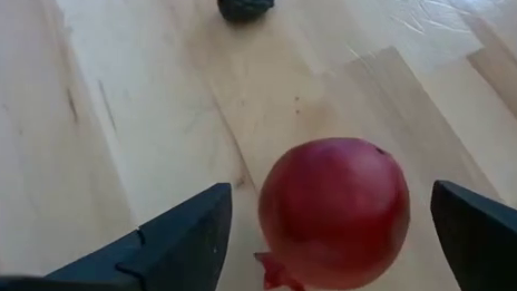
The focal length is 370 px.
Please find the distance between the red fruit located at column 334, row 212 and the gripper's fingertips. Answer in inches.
0.5
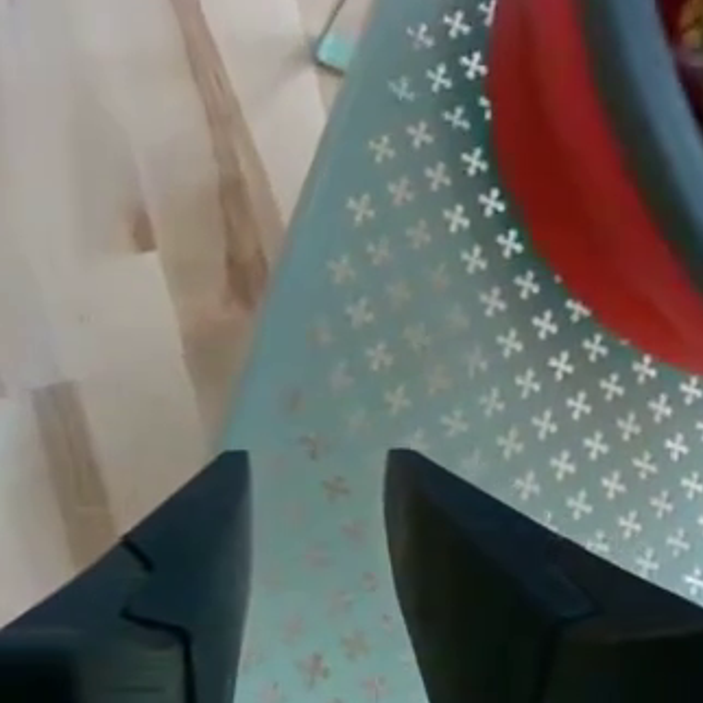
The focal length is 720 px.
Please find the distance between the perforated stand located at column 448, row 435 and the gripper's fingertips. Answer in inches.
2.8
